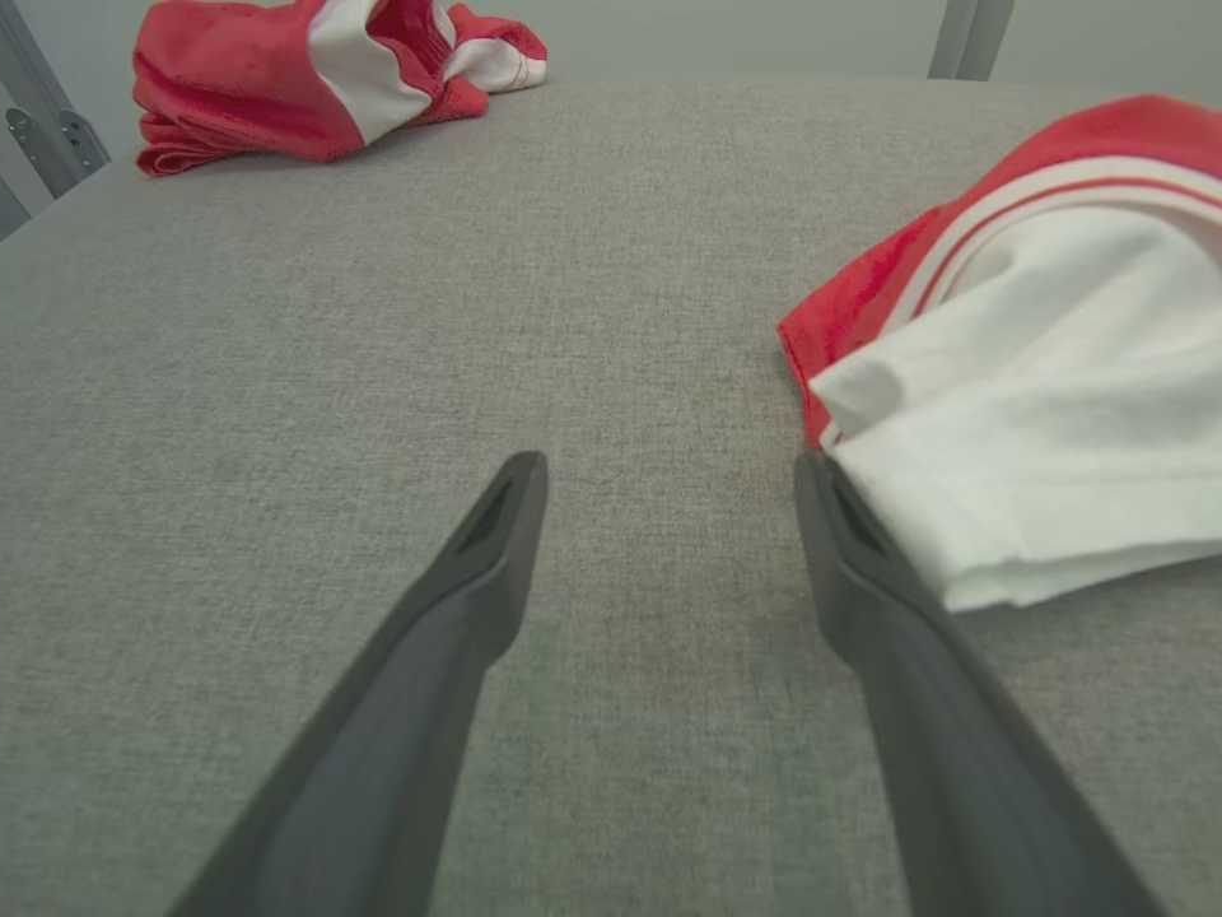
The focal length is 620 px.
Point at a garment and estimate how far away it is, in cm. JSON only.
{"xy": [298, 78], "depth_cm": 23.2}
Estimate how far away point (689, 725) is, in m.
0.12
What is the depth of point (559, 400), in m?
0.17
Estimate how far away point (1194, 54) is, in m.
0.62
